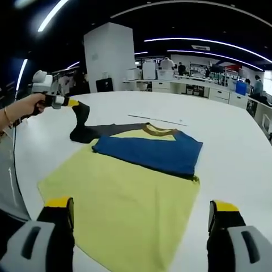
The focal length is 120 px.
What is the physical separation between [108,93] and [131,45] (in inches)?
104.41

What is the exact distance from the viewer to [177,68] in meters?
4.853

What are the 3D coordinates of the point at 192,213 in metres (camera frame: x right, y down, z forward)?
(0.101, 0.137, 0.164)

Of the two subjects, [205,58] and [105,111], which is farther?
[205,58]

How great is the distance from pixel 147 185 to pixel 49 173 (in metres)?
0.287

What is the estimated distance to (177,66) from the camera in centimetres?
502.5

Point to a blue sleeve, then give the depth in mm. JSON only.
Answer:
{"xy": [147, 153], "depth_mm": 318}

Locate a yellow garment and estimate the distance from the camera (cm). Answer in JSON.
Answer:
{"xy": [122, 198], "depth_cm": 21.0}

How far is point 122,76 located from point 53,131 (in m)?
2.754

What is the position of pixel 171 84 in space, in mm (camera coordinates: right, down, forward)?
(701, -1043, 2180)

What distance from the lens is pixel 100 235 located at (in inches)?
5.58

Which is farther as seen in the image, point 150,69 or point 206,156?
point 150,69

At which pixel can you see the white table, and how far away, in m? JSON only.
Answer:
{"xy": [235, 141], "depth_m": 0.330}

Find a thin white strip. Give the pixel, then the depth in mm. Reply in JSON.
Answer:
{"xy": [159, 119], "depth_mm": 517}

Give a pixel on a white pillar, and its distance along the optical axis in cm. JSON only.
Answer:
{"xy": [109, 56], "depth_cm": 246.2}

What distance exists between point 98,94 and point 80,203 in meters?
1.336

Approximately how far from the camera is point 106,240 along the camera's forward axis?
0.442 feet

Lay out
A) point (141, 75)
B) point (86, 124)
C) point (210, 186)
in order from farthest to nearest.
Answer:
point (141, 75), point (86, 124), point (210, 186)

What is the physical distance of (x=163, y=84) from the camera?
216.3cm

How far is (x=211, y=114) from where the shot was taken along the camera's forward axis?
1.805 feet

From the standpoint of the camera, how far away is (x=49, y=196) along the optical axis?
0.207 metres

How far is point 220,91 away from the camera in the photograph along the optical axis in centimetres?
164.8
